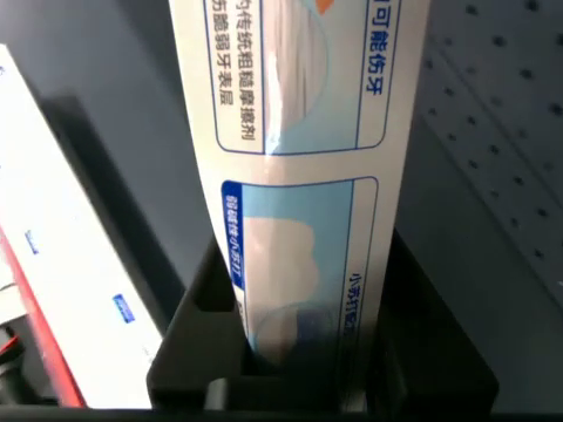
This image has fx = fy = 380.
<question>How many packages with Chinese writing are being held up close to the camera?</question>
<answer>There is one package with Chinese writing close to the camera.</answer>
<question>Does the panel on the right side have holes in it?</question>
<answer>Yes, the grey panel on the right is dotted with small dark holes.</answer>
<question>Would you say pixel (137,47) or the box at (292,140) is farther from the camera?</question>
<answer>pixel (137,47)</answer>
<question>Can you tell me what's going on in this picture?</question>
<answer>A white and light-blue package printed with Chinese text is held close to the camera by a dark gripper, with a dark surface, a white object with a red edge and a grey panel full of holes behind it.</answer>
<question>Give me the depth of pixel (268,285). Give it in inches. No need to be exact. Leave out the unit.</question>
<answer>3</answer>
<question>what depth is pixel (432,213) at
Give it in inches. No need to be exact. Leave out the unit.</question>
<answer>11</answer>
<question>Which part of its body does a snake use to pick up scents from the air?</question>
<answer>A snake picks up scents from the air with its forked tongue.</answer>
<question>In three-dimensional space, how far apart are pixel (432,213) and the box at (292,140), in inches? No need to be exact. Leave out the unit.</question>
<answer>10</answer>
